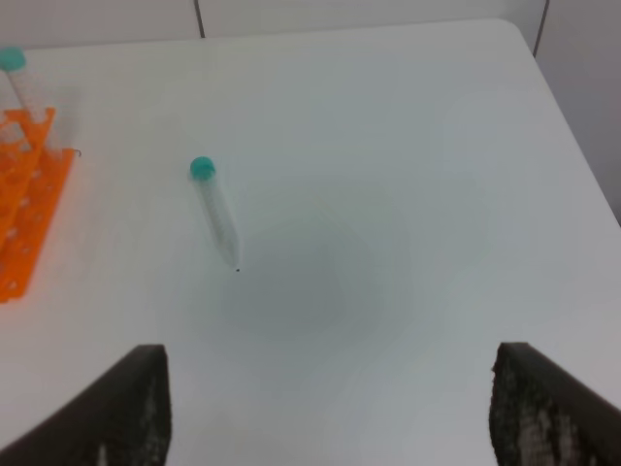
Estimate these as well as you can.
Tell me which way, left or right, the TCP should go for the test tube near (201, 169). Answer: left
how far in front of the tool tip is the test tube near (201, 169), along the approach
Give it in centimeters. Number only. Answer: 42.3
